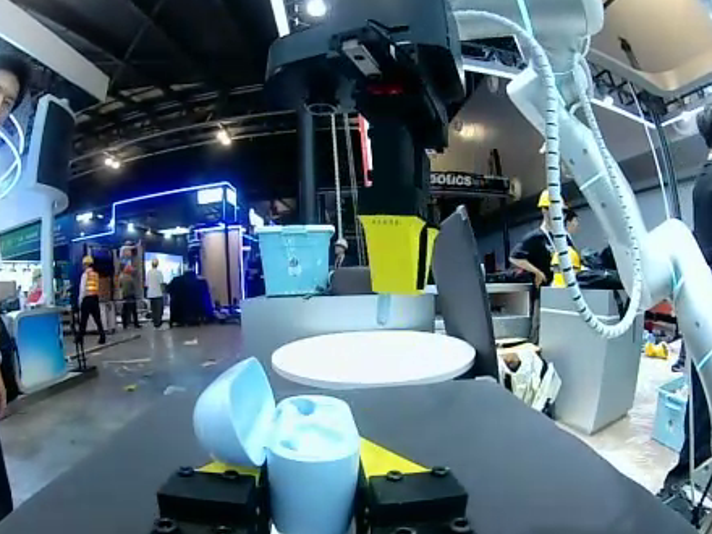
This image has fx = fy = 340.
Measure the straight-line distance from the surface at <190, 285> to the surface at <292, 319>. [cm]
448.5 cm.
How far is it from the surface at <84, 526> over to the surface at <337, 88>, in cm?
40.7 cm.
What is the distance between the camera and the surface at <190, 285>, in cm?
513.1 cm.
